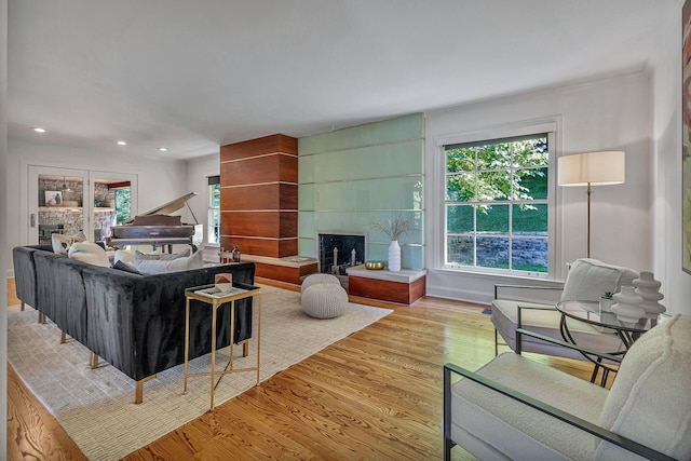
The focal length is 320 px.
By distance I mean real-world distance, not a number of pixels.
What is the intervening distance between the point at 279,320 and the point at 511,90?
3.67 m

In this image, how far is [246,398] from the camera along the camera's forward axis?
6.58ft

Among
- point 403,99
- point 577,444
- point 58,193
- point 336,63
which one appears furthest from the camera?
point 58,193

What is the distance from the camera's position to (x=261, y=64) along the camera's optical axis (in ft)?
9.91

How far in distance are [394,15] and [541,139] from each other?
8.20ft

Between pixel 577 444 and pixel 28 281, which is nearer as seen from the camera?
pixel 577 444

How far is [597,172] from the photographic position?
2.80 m

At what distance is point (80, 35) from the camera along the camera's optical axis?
2.52 meters

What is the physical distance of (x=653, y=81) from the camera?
296cm

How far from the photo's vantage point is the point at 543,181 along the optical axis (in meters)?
3.79

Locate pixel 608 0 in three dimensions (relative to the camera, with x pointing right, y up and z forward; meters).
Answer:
(1.77, 1.54, 2.16)

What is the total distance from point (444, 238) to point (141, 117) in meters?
4.60

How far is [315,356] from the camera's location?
261 centimetres

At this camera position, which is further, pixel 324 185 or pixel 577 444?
pixel 324 185

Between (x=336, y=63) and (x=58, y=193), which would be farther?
(x=58, y=193)

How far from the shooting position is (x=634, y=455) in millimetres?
847

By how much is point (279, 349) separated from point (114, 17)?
2801mm

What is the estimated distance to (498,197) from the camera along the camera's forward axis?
13.5ft

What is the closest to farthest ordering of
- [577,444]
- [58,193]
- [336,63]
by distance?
[577,444] < [336,63] < [58,193]

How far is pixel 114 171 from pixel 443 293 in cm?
728

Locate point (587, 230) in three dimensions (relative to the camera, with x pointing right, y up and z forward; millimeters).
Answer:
(2469, 0, 3270)

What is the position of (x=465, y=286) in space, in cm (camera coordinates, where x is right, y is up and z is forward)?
(159, -74, 423)

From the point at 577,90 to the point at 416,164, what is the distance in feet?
6.34
